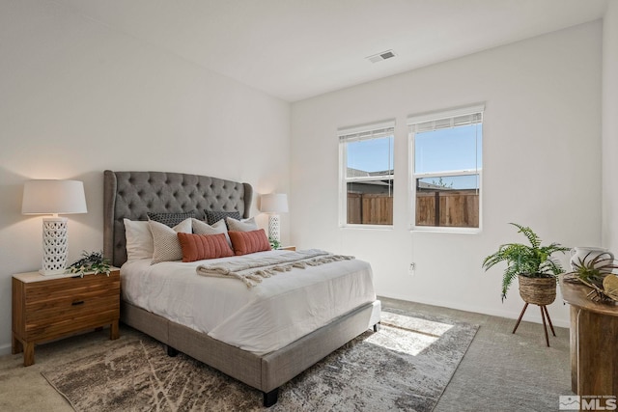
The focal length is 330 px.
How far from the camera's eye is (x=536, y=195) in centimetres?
330

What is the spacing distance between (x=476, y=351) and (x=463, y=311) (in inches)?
44.8

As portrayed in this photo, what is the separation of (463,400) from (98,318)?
2768 mm

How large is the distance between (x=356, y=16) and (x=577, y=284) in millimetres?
2657

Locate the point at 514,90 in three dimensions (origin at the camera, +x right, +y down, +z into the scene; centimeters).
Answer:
(214, -121, 341)

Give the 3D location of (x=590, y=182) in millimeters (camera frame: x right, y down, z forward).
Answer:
(2613, -215, 3033)

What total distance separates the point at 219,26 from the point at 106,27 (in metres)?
1.11

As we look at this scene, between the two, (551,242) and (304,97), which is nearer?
(551,242)

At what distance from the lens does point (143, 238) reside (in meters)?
3.14

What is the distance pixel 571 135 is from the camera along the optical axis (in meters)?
3.12

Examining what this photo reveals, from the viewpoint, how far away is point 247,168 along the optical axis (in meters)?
4.65

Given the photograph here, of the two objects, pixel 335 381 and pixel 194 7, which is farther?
pixel 194 7

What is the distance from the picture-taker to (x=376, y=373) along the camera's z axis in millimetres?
2260

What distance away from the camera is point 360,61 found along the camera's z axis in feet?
12.6

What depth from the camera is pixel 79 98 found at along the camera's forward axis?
9.86 ft

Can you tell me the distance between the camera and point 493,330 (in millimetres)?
3078

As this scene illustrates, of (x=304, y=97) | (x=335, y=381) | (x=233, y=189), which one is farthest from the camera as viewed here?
(x=304, y=97)

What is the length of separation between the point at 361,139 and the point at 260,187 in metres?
1.62

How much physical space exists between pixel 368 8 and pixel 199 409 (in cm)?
323

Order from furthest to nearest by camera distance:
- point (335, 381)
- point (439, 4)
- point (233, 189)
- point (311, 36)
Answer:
point (233, 189) > point (311, 36) > point (439, 4) > point (335, 381)

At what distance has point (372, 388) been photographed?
2.08 metres

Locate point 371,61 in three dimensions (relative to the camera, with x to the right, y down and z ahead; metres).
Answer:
(0.73, -1.70, 3.85)

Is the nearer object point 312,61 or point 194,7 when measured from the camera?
point 194,7
